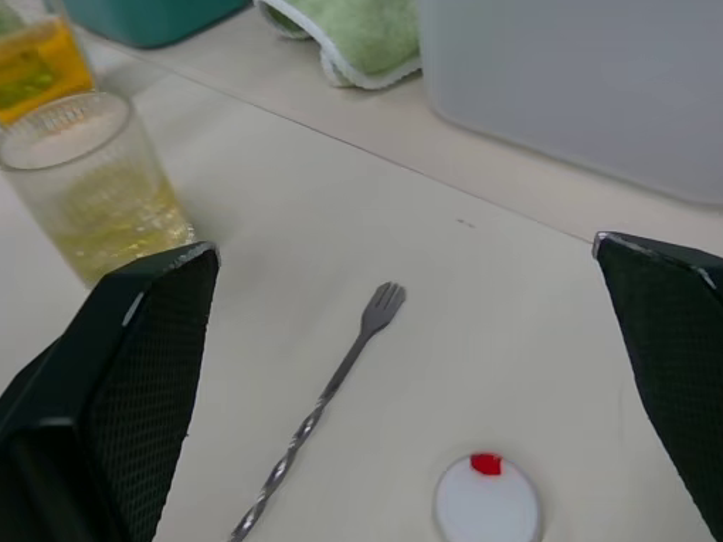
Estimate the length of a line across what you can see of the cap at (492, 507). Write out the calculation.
Actual size ≈ 3.6 cm
Endpoints: (434, 507), (540, 507)
Size in the image = 540 - 434 = 106 px
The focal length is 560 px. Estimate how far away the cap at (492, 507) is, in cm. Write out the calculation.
Depth = focal length × actual size / size in the image = 560 × 3.6 / 106 = 19.0 cm
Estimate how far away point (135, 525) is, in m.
0.066
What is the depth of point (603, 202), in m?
0.310
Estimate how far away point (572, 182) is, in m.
0.325
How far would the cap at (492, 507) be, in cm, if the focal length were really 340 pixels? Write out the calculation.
Depth = focal length × actual size / size in the image = 340 × 3.6 / 106 = 11.5 cm
